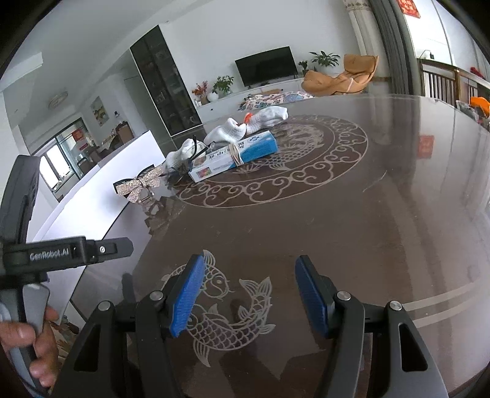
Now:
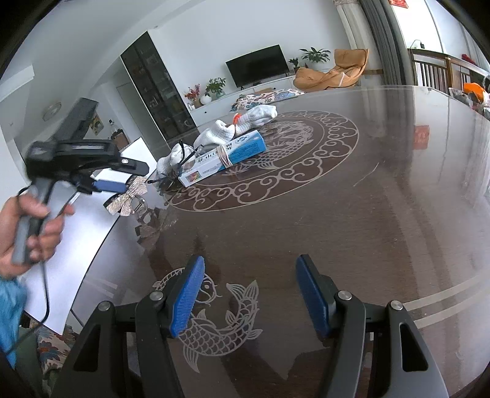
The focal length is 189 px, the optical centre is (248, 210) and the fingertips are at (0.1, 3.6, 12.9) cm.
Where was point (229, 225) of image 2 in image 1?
[240, 222]
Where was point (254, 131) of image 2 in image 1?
[266, 131]
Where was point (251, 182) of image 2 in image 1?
[263, 181]
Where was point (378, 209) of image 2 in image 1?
[382, 216]
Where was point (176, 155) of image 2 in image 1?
[187, 150]
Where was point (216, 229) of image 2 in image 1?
[226, 226]
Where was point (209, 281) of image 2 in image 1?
[221, 276]
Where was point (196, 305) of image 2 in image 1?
[203, 302]
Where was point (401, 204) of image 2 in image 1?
[403, 212]
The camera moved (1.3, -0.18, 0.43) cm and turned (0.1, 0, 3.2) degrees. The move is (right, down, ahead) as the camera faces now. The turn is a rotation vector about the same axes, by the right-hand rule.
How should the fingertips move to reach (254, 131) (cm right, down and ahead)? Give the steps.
Match in image 1: (266, 131)
Lens distortion: small
With the camera's turn undone = (266, 131) rotated by (-0.1, 0, -3.2) degrees = (262, 131)
Disparity in x = 262 - 254 = 8 px, too small to triangulate
Depth ≈ 28.6 cm
Right of the camera ≈ 1.0 cm
Down from the camera ≈ -12.7 cm
From the fingertips = (right, down, depth) - fingertips = (1.0, -12.7, 28.6) - (0.1, 3.6, 12.9) = (0.9, -16.3, 15.7) cm
Is that point where the fingertips would close? no
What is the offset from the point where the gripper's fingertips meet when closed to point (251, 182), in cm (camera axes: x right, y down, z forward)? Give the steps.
Match in image 1: (263, 181)
Lens distortion: small
With the camera's turn undone = (263, 181) rotated by (-0.1, 0, -3.2) degrees = (261, 181)
Disparity in x = 261 - 251 = 10 px
Pixels from centre = 261 - 248 = 13 px
Depth = (focal length · move right - pixels from centre · move ahead) / disparity = (189 · 1.3 - 13 · 0.43) / 10 = (245.7 - 5.59) / 10 = 240.11 / 10 = 24.0 cm
Right of the camera = (x - centre x) · depth / focal length = (251 - 248) · 24.0 / 189 = 0.4 cm
Down from the camera = (y - centre y) · depth / focal length = (182 - 210) · 24.0 / 189 = -3.6 cm
From the fingertips = (right, down, depth) - fingertips = (0.4, -3.6, 24.0) - (0.1, 3.6, 12.9) = (0.3, -7.2, 11.1) cm
Is that point where the fingertips would close? no
